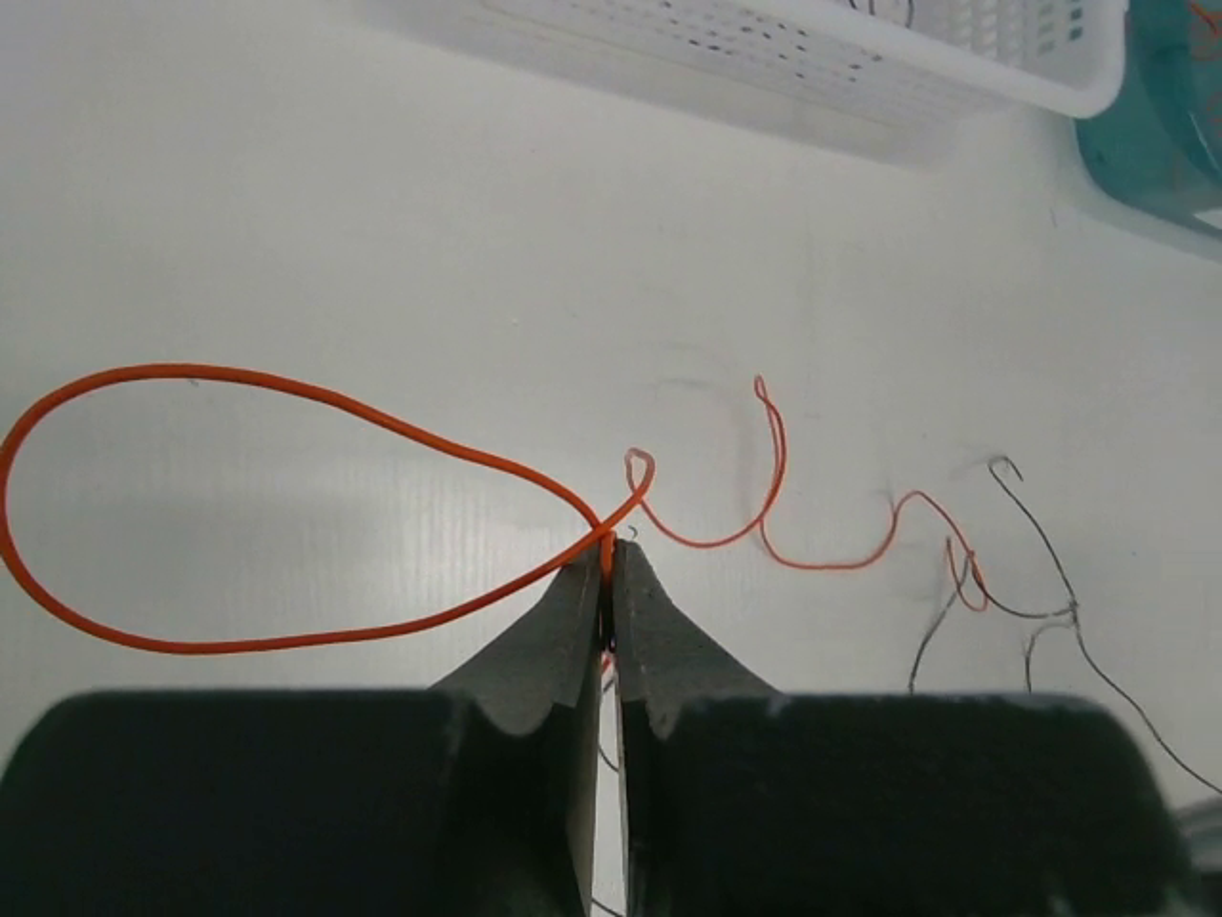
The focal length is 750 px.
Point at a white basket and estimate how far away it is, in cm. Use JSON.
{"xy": [923, 62], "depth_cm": 32.4}
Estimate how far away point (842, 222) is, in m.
0.43
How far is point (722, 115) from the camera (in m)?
0.40
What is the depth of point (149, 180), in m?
0.29
